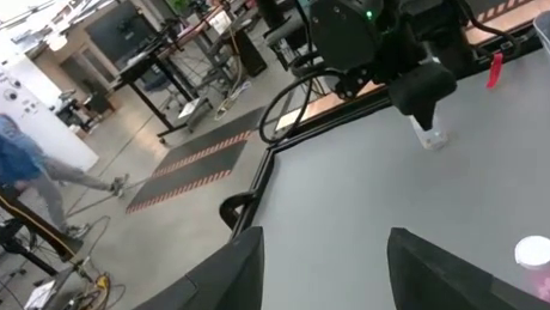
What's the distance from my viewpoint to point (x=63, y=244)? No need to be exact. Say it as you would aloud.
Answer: Three hundred eighteen centimetres.
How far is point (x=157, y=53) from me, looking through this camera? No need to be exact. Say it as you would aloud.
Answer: Four hundred eighteen centimetres.
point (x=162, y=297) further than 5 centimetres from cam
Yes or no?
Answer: Yes.
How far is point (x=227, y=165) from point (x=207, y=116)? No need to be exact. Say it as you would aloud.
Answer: One hundred forty-seven centimetres.
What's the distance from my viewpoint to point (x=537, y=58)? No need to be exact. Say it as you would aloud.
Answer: Fifty-three centimetres.
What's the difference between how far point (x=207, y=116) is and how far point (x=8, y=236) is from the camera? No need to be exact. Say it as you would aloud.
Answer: One hundred forty-five centimetres.
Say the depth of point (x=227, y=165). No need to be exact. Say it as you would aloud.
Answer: Three hundred thirteen centimetres.
